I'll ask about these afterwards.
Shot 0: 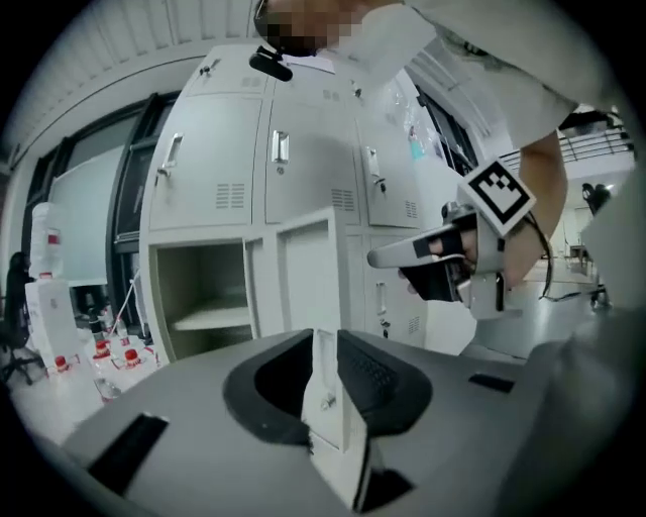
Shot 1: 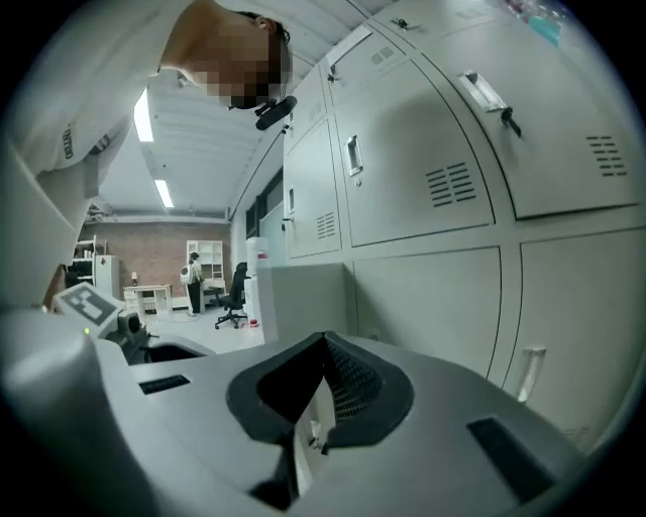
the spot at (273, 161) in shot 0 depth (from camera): 34.1 cm.
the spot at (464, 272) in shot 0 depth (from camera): 13.3 cm.
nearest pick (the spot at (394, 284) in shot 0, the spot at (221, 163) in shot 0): The spot at (221, 163) in shot 0.
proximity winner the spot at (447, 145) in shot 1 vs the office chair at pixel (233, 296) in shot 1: The spot at (447, 145) in shot 1.
